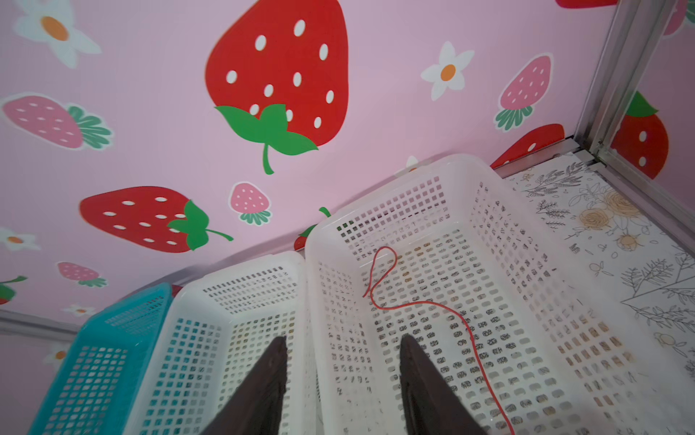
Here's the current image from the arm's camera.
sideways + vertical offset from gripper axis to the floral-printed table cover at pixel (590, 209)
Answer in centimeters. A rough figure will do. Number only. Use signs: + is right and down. [+33, +5]
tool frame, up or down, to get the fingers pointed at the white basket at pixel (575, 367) down
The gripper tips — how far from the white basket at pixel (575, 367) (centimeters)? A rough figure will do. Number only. 28
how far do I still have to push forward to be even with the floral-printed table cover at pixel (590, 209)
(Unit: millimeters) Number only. 223
